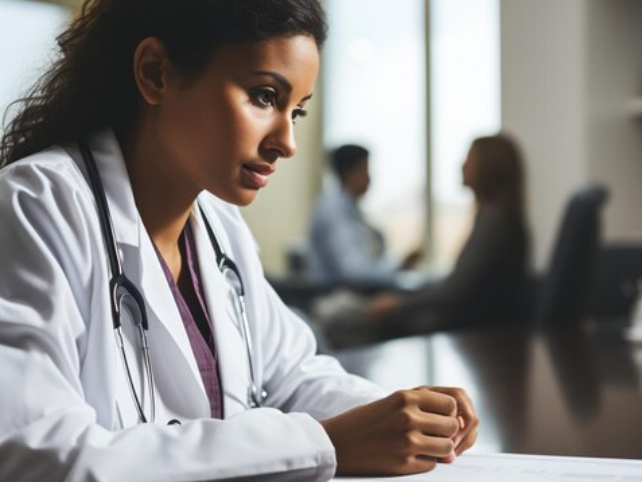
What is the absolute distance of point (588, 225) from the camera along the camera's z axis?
7.96 feet

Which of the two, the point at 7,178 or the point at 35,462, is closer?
the point at 35,462

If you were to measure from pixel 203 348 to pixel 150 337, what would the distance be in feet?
0.29

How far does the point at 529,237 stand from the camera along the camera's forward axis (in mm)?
3117

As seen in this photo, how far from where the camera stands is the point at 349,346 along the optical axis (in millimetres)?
3591

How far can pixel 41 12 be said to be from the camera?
272 inches

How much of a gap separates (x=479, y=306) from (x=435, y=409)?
229cm

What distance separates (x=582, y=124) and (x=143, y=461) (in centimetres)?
401

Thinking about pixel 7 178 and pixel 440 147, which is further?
pixel 440 147

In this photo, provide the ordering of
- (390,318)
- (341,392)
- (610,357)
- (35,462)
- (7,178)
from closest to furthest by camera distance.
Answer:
(35,462) < (7,178) < (341,392) < (610,357) < (390,318)

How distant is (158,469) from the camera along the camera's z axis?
0.67 metres

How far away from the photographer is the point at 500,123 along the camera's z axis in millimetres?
4785

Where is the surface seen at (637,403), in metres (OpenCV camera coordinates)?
(0.39, 0.20, 1.19)

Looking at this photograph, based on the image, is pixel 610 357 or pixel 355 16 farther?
pixel 355 16

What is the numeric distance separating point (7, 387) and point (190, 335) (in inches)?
10.8

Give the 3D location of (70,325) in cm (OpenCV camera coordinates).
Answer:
(-19, 6, 75)

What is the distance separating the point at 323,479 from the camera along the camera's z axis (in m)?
0.73

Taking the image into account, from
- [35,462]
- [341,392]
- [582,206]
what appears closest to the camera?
[35,462]

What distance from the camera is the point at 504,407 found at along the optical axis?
1.16 m

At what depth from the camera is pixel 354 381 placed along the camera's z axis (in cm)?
104

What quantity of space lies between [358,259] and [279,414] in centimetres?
372

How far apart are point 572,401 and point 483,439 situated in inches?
12.1

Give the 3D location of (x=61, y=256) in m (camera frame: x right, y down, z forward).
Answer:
(-0.21, 0.01, 0.78)
